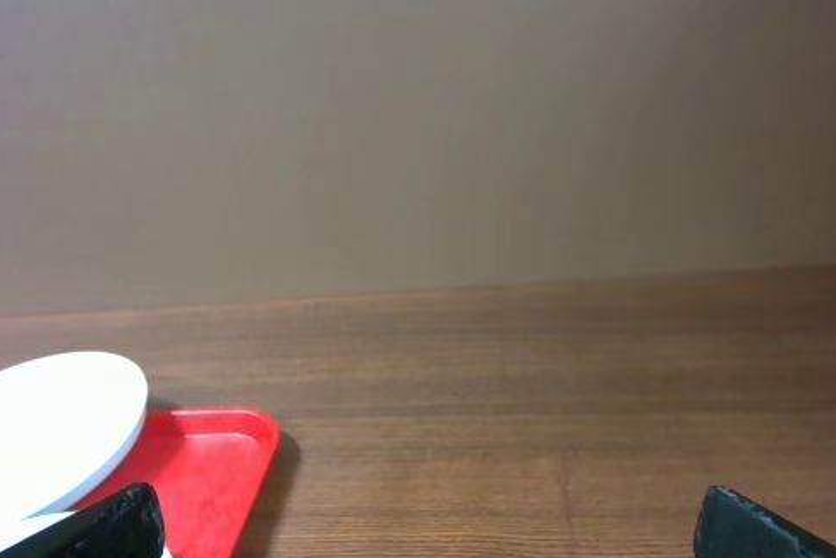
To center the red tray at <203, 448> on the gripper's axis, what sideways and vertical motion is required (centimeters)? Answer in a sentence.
The in-plane displacement from the gripper axis to the red tray at <203, 448> amounts to 16.4 centimeters left and 18.8 centimeters down.
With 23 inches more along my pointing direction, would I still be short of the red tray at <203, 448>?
No.
